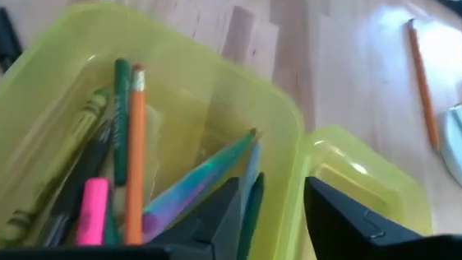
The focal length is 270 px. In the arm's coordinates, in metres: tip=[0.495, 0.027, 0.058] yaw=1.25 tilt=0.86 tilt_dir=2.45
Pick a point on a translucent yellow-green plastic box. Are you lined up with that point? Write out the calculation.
Translucent yellow-green plastic box: pixel (292, 133)
Going straight down, the gripper lands at: (224, 210)
Offset right in the image ≈ 0.036 m
Offset up in the image ≈ 0.048 m
Image right, in the arm's axes = (cos(yaw), sin(yaw)) = (cos(1.25), sin(1.25)) = (0.315, 0.949)
Image up, in the arm's axes = (-sin(yaw), cos(yaw)) = (-0.949, 0.315)
Move = offset right × image right + offset up × image up = 0.036 × (0.315, 0.949) + 0.048 × (-0.949, 0.315) = (-0.034, 0.049) m
New position = tip + move = (0.495, 0.027) + (-0.034, 0.049) = (0.461, 0.076) m
Length of the move = √((-0.034)² + 0.049²) = 0.060 m
Lined up (within 0.02 m)? 0.060 ≥ 0.02, so no
